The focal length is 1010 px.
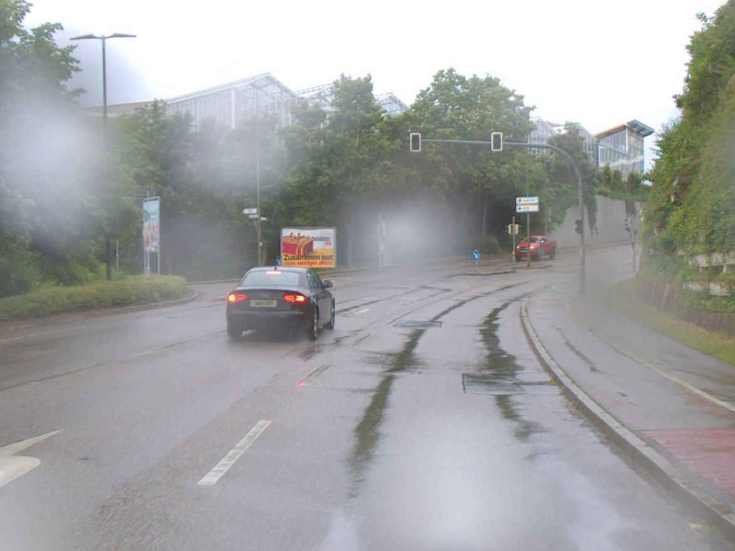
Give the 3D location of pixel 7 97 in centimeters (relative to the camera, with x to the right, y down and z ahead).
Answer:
(-869, -410, 2475)

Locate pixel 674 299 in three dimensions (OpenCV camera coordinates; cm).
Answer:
(740, 56, 2420)

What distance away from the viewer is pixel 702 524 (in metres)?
6.07

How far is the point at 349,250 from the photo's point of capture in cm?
7079

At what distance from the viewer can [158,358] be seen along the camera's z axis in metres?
16.1

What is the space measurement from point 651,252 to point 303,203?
3749cm

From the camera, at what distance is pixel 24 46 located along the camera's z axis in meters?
24.3

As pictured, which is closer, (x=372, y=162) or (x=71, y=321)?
(x=71, y=321)

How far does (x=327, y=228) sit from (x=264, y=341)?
5019 cm

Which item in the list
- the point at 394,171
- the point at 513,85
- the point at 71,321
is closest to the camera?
the point at 71,321

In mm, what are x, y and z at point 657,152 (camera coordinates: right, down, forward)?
(10658, -4312, 36854)

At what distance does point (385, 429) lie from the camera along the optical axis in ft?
31.0

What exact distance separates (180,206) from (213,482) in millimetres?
60945

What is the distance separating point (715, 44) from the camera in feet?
111

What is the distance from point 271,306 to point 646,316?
32.4ft

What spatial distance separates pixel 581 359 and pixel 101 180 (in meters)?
19.6

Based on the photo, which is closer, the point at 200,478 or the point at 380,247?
the point at 200,478

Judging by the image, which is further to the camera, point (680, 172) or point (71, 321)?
point (680, 172)

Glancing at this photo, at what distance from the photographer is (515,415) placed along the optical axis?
10.3m

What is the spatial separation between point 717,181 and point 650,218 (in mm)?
14818

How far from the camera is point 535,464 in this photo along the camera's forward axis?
26.4 feet

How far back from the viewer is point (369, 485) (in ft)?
23.3

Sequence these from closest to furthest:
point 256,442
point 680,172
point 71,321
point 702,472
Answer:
point 702,472 → point 256,442 → point 71,321 → point 680,172
